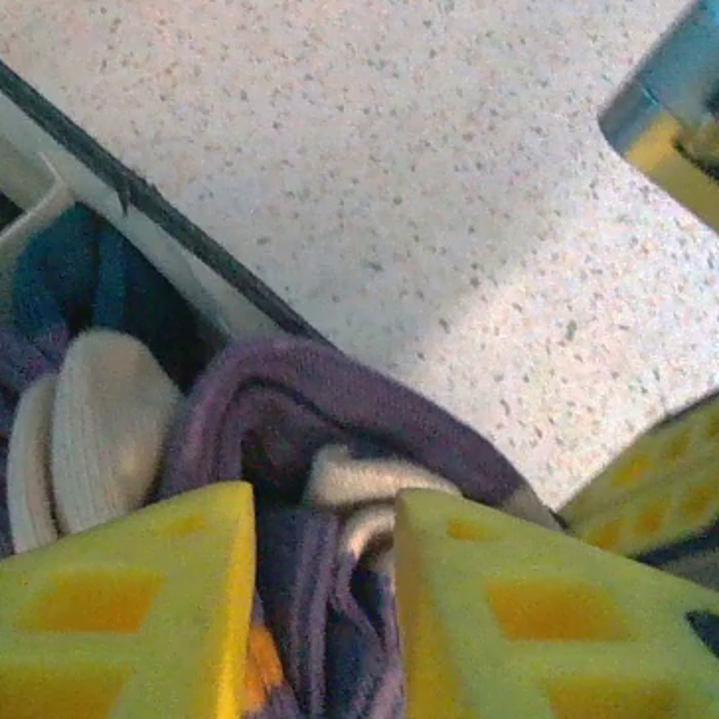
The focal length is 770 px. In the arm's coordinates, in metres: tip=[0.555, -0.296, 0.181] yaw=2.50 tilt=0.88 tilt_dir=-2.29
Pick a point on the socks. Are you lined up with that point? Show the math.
Socks: at (275, 427)
Where the gripper would land, going straight down: (298, 542)
Offset right in the image ~ -0.005 m
Offset up in the image ~ 0.021 m
Image right, in the arm's axes = (cos(yaw), sin(yaw)) = (cos(2.50), sin(2.50)) = (-0.801, 0.598)
Image up, in the arm's axes = (-sin(yaw), cos(yaw)) = (-0.598, -0.801)
Move = offset right * image right + offset up * image up = -0.005 * (-0.801, 0.598) + 0.021 * (-0.598, -0.801) = (-0.009, -0.020) m
New position = tip + move = (0.555, -0.296) + (-0.009, -0.020) = (0.546, -0.316) m
Length of the move = sqrt((-0.009)**2 + (-0.020)**2) = 0.022 m
Lined up (within 0.02 m)? 0.022 >= 0.02, so no
